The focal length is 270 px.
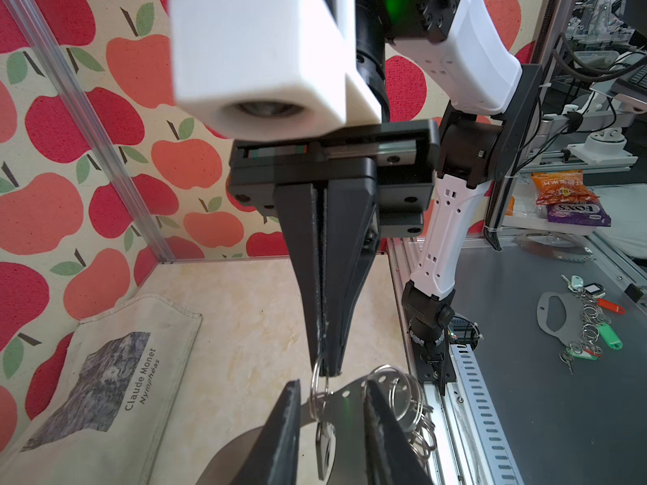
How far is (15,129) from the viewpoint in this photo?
54.8cm

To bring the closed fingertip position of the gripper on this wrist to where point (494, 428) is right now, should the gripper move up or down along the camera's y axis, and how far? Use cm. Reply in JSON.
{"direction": "down", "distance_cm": 23.7}

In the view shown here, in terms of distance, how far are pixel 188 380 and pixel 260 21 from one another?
0.651 m

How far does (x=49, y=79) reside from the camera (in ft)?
1.984

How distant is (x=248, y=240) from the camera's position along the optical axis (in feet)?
2.856

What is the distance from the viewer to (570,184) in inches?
29.05

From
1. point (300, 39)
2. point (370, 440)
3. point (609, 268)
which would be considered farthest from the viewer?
point (609, 268)

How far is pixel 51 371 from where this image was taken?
1.966 ft

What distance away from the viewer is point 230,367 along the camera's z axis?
22.66 inches

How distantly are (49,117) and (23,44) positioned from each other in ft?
0.420

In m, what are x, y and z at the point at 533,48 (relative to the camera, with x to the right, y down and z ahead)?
(0.428, -0.369, 0.532)

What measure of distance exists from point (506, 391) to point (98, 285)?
937mm

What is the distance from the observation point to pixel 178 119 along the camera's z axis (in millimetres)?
665

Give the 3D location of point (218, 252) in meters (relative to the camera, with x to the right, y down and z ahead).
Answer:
(-0.344, 0.029, 0.907)

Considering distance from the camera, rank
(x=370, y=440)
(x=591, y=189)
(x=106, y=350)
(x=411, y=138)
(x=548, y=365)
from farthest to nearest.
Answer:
(x=591, y=189), (x=106, y=350), (x=548, y=365), (x=411, y=138), (x=370, y=440)

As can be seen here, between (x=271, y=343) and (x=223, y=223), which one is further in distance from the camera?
(x=223, y=223)

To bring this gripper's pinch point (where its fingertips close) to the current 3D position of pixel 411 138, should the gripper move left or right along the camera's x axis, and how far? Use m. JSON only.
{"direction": "right", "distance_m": 0.039}

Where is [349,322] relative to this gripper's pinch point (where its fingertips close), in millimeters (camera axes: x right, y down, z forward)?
(10, -14, 33)

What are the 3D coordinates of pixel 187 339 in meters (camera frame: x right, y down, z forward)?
(-0.303, 0.203, 0.622)

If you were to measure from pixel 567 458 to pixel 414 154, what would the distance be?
550mm

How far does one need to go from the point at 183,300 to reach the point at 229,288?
0.119 meters

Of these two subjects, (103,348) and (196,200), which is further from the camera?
(196,200)

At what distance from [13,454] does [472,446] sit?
738 mm

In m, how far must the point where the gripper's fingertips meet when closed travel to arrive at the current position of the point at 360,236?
0.059

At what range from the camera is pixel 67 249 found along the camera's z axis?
2.091 feet

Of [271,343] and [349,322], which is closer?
[349,322]

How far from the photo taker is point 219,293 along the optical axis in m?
0.739
